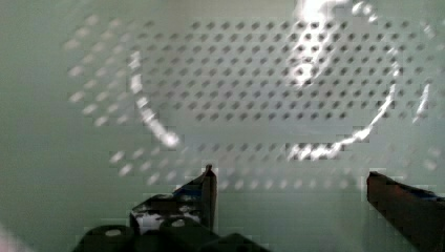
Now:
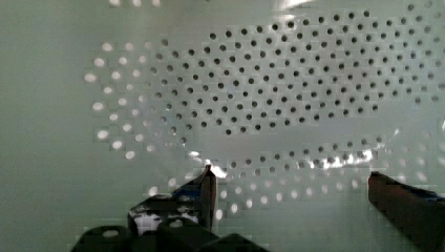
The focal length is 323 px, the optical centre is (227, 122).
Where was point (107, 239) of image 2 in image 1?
on the gripper
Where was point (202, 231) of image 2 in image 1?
on the gripper
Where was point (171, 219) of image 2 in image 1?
on the gripper
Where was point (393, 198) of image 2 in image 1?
on the gripper
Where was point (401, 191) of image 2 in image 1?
on the gripper
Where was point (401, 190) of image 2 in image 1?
on the gripper
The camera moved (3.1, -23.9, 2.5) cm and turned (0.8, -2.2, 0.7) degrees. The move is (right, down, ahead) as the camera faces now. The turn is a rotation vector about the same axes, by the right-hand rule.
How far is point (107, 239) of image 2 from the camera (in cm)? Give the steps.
Match in image 1: it moves with the camera, so can't triangulate
Depth ≈ 9.4 cm
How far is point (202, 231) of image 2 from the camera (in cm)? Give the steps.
Match in image 1: it moves with the camera, so can't triangulate
Depth ≈ 9.9 cm
